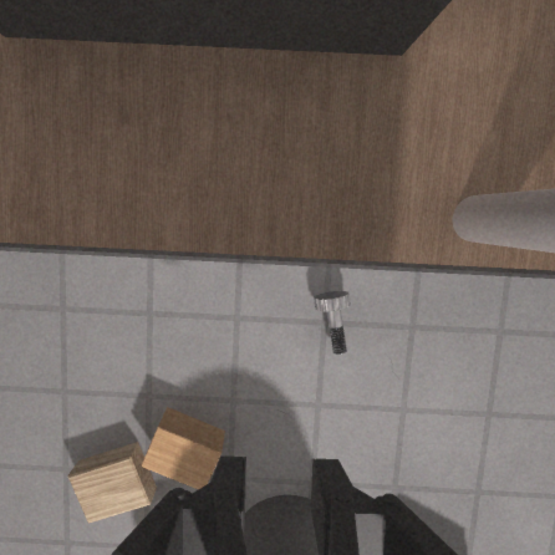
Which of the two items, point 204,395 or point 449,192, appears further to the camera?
point 449,192

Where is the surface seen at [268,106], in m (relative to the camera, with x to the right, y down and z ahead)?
(-0.018, -0.322, 0.808)

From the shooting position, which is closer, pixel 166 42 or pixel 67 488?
pixel 67 488

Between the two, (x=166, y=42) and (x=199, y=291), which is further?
(x=166, y=42)

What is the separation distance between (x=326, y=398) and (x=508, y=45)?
84.3cm

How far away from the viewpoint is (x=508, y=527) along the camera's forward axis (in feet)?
0.886

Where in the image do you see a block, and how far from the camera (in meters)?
[184, 449], 0.228 meters

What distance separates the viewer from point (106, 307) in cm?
24.0

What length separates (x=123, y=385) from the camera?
24.7 centimetres

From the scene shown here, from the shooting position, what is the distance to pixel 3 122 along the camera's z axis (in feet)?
2.594

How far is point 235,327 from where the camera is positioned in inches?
9.63

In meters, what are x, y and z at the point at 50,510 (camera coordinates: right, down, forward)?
(-0.140, 0.144, 0.257)

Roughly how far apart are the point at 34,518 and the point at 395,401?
232 mm

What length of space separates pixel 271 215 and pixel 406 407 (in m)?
0.621

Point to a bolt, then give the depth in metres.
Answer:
[334, 307], 0.225 metres

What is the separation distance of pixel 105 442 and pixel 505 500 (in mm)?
244

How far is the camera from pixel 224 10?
2.116ft

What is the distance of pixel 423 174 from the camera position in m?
0.840

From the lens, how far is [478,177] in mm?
845
